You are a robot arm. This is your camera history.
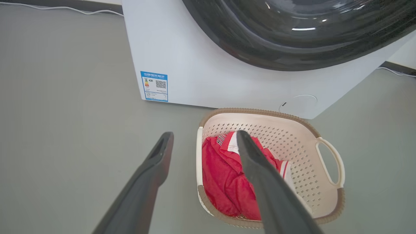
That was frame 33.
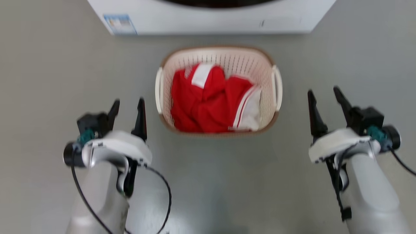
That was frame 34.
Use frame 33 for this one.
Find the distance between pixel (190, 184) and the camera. 0.425m
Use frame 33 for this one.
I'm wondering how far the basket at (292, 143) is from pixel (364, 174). 0.364m
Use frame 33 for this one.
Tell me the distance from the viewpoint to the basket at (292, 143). 0.487m
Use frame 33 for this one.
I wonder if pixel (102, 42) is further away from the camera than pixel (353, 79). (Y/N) Y
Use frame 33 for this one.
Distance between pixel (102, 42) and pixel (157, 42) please 0.442m
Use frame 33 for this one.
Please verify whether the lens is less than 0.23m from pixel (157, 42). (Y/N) N
